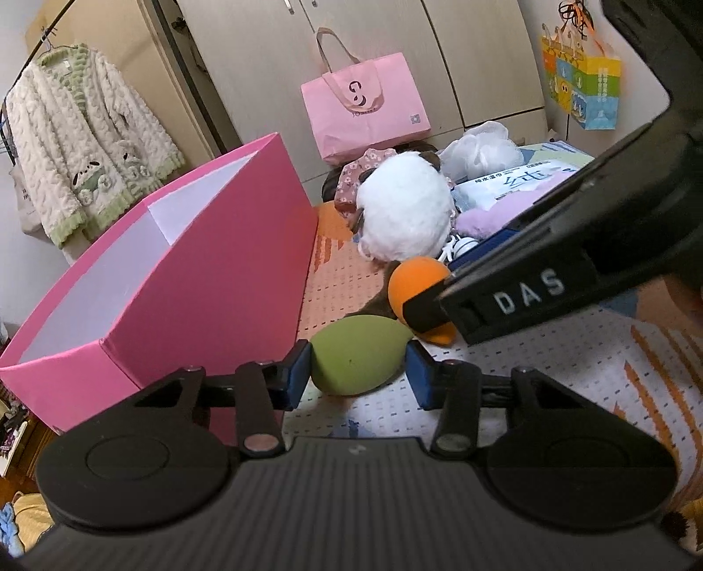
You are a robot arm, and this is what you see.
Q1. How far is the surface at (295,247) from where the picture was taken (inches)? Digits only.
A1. 10.7

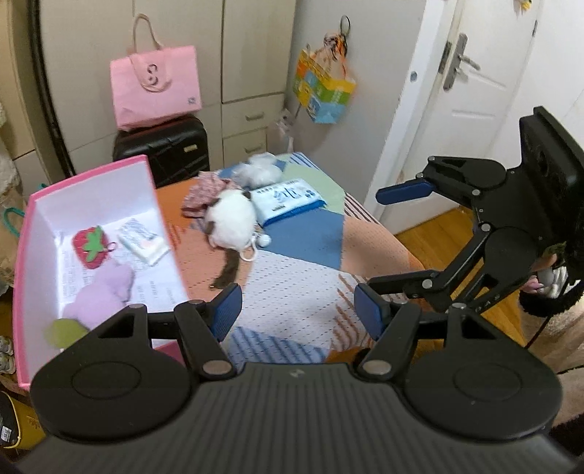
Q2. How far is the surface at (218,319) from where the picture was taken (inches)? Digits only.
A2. 4.4

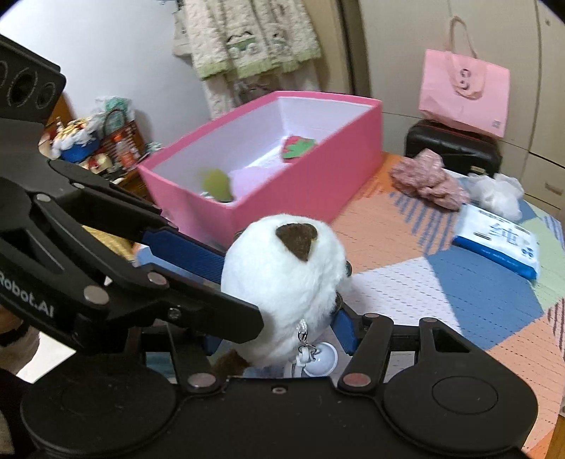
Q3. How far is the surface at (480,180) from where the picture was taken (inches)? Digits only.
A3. 10.5

